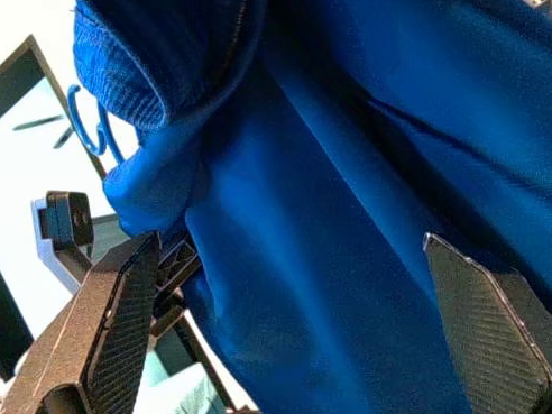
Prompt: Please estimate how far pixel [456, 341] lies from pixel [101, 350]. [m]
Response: Roughly 0.071 m

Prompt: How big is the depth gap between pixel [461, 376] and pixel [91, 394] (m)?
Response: Roughly 0.026 m

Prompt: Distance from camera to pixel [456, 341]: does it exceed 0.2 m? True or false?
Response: False

